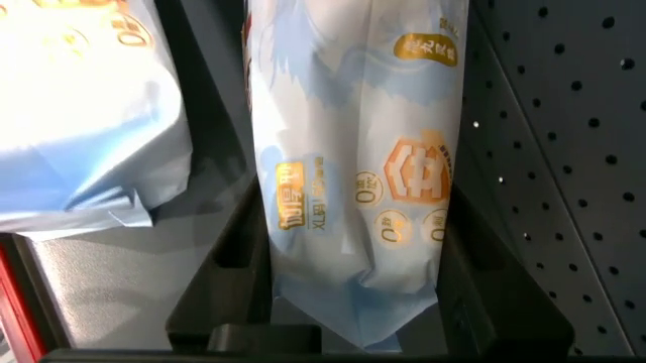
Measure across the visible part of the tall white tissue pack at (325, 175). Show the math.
True size ≈ 5.5 cm
Edges: (258, 175), (451, 175)
Size in pixels = 451 - 258 = 193 px
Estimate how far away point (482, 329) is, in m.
0.072
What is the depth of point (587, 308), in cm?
24.1
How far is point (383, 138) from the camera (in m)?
0.089
